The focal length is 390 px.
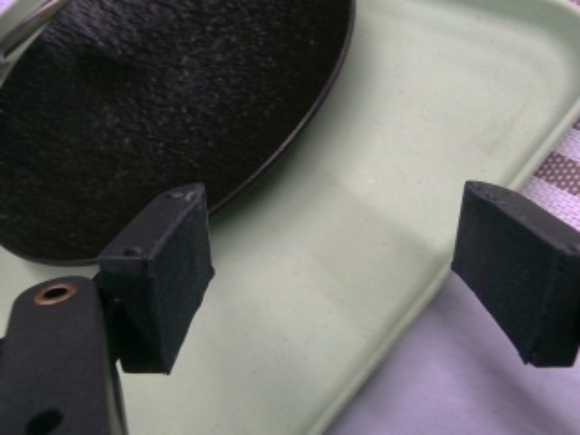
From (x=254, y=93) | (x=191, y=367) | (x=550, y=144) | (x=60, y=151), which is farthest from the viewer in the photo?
(x=60, y=151)

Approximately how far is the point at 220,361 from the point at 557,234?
108mm

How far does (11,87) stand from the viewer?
0.230 metres

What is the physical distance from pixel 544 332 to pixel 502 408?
0.046 m

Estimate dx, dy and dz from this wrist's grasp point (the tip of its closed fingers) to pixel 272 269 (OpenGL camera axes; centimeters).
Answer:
(-1.9, -1.0, -3.2)

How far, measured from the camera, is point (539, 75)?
0.138 meters

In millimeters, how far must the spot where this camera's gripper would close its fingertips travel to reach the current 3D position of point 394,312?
30

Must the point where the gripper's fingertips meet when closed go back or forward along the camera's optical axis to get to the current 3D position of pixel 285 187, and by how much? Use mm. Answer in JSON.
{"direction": "forward", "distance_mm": 46}

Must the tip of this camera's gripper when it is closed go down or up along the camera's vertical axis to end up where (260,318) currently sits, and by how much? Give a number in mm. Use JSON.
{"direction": "down", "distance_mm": 26}

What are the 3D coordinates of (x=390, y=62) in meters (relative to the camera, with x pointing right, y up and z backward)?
(0.043, 0.066, -0.166)

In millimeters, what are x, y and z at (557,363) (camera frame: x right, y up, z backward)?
(51, -28, -73)

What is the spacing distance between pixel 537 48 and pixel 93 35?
0.232 m

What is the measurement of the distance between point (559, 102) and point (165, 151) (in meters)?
0.159

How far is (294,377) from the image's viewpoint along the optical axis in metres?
0.124

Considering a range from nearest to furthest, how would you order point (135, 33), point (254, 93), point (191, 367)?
point (191, 367) < point (254, 93) < point (135, 33)

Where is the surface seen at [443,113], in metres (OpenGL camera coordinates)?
(0.058, 0.039, -0.146)

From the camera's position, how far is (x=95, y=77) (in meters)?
0.225

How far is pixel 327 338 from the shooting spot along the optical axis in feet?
0.411

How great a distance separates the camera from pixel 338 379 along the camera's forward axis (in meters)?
0.118

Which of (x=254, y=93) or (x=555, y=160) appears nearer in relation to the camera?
(x=555, y=160)

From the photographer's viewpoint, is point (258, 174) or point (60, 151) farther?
point (60, 151)

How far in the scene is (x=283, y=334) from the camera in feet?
0.431

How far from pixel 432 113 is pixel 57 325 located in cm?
13.6

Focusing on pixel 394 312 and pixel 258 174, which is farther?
pixel 258 174

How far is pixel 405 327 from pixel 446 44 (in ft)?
0.386

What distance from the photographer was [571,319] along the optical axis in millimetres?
69

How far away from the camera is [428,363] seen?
0.378 ft
